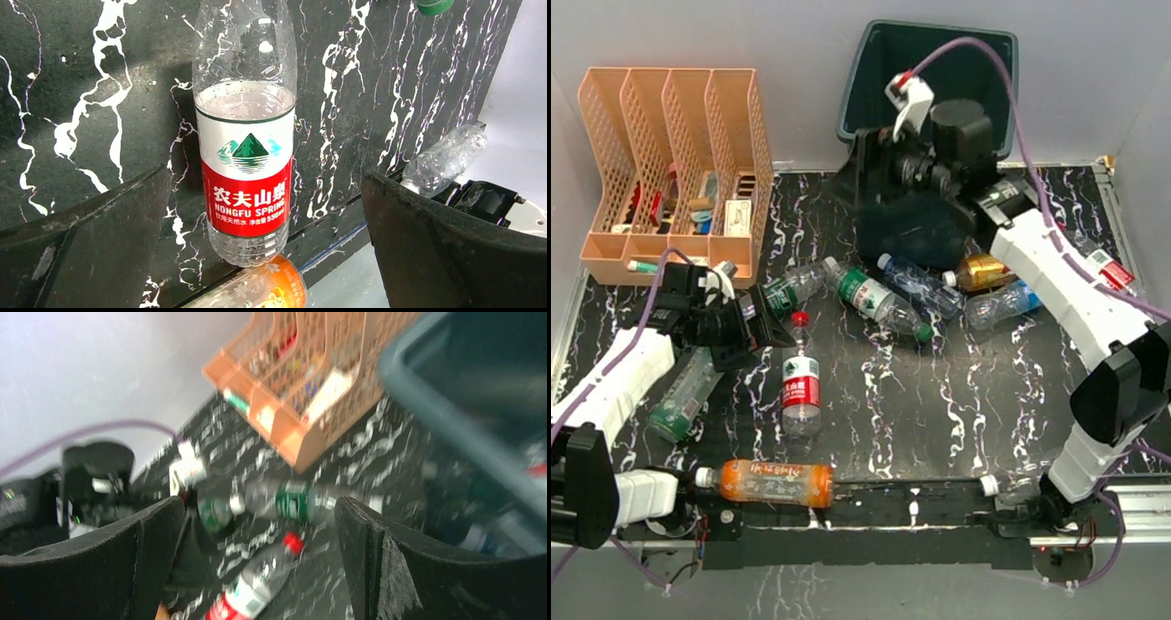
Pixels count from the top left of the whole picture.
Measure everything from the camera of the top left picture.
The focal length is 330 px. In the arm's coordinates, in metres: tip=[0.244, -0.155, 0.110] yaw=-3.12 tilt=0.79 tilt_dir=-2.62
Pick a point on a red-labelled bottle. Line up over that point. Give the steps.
Red-labelled bottle: pixel (243, 135)
Going straight down, the gripper lands at: (197, 125)
Offset right in the picture: about 0.016 m
Offset up in the picture: about -0.002 m
Picture right, in the arm's axes = (cos(yaw), sin(yaw)) = (cos(-3.12), sin(-3.12)) = (-1.000, -0.022)
Picture up, in the arm's axes = (-sin(yaw), cos(yaw)) = (0.022, -1.000)
Move = offset right * picture right + offset up * picture up = 0.016 * (-1.000, -0.022) + (-0.002) * (0.022, -1.000) = (-0.016, 0.002) m
New position = tip + move = (0.244, -0.155) + (-0.016, 0.002) = (0.228, -0.153) m
Length of the move = sqrt((-0.016)^2 + 0.002^2) = 0.016 m
Already lined up (within 0.02 m)? 0.016 < 0.02, so yes
